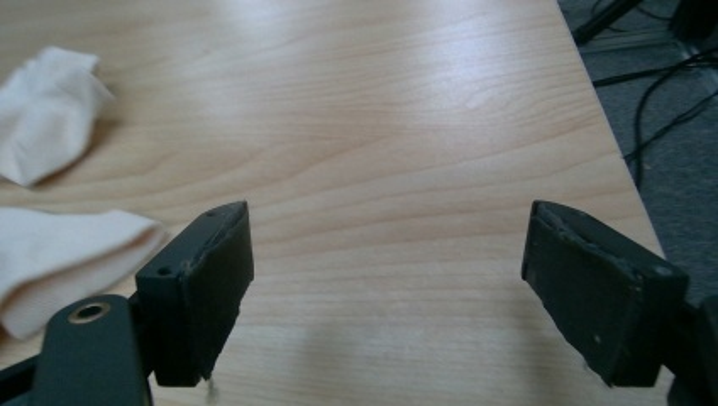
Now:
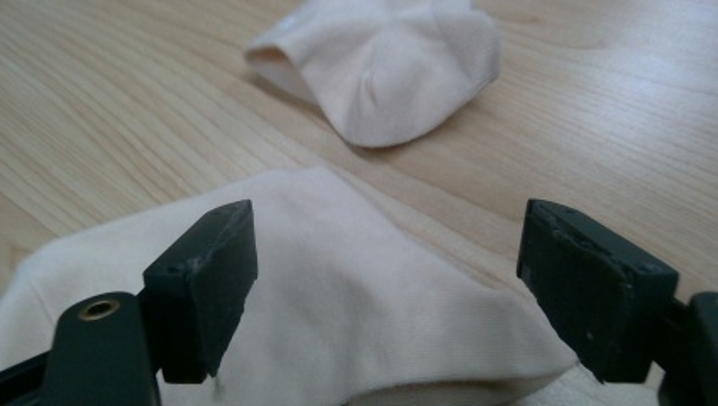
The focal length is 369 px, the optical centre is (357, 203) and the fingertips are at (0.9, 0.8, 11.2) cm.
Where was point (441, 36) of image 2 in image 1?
[65, 92]
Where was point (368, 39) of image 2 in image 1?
[20, 117]
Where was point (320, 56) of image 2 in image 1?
out of view
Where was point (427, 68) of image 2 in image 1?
[65, 116]
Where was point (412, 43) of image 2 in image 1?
[48, 104]
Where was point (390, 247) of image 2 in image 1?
[56, 231]
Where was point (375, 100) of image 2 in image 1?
[24, 149]
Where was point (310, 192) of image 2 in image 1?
out of view
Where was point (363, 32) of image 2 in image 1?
[14, 115]
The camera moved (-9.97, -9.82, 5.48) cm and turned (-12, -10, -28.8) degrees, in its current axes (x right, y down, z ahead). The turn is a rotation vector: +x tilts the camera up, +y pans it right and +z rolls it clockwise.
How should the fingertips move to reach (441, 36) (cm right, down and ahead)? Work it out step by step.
In image 1: (65, 92)
Lens distortion: small
With the camera's turn undone = (65, 92) rotated by (12, 10, 28.8) degrees = (234, -99)
Shift in x = 234 - 441 = -207 px
Pixels from centre = 234 - 357 = -123 px
Depth = (focal length * move right - pixels from centre * move ahead) / shift = (369 * (-9.97) - (-123) * 5.48) / (-207) = (-3678.93 - (-674.04)) / (-207) = -3004.89 / (-207) = 14.5 cm
Right of the camera = (x - centre x) * depth / focal length = (441 - 357) * 14.5 / 369 = 3.3 cm
Down from the camera = (y - centre y) * depth / focal length = (36 - 203) * 14.5 / 369 = -6.6 cm
Offset = (right, down, depth) - fingertips = (3.3, -6.6, 14.5) - (0.9, 0.8, 11.2) = (2.4, -7.4, 3.3) cm
Between the fingers? no
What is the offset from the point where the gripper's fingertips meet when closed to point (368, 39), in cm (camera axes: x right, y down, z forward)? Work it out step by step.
In image 1: (20, 117)
Lens distortion: small
With the camera's turn undone = (20, 117) rotated by (12, 10, 28.8) degrees = (188, -91)
Shift in x = 188 - 368 = -180 px
Pixels from centre = 188 - 357 = -169 px
Depth = (focal length * move right - pixels from centre * move ahead) / shift = (369 * (-9.97) - (-169) * 5.48) / (-180) = (-3678.93 - (-926.12)) / (-180) = -2752.81 / (-180) = 15.3 cm
Right of the camera = (x - centre x) * depth / focal length = (368 - 357) * 15.3 / 369 = 0.5 cm
Down from the camera = (y - centre y) * depth / focal length = (39 - 203) * 15.3 / 369 = -6.8 cm
Offset = (right, down, depth) - fingertips = (0.5, -6.8, 15.3) - (0.9, 0.8, 11.2) = (-0.4, -7.6, 4.1) cm
Between the fingers? no
